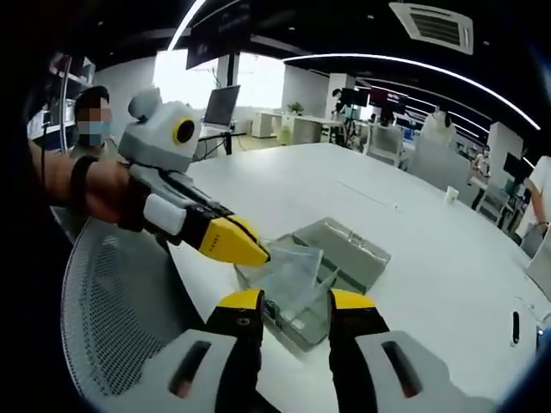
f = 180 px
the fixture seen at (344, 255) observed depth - 31.3 centimetres
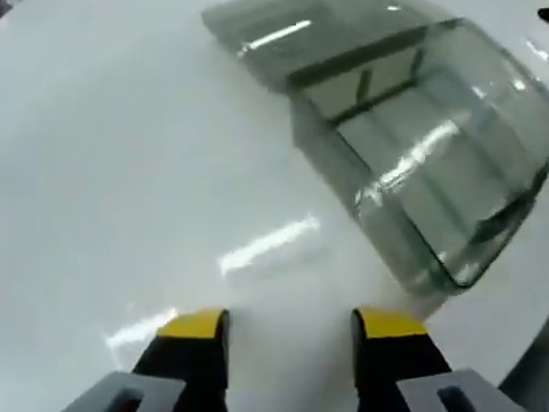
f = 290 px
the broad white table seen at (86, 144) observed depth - 17.5 centimetres
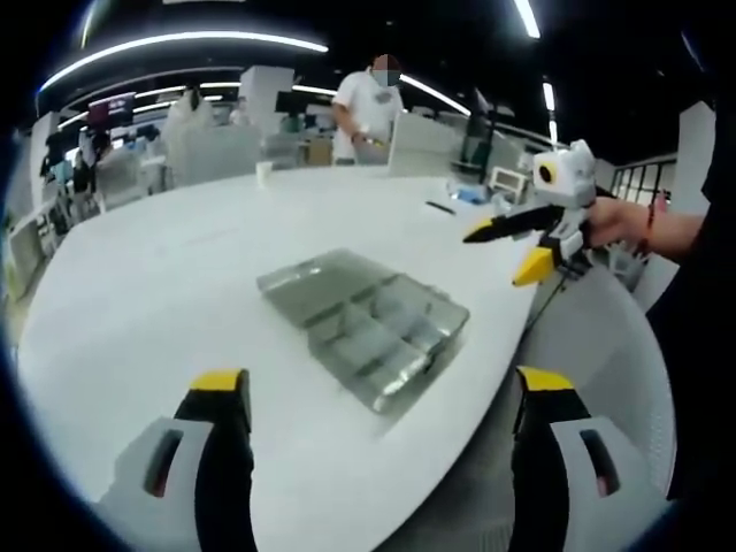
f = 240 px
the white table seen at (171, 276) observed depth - 31.0 centimetres
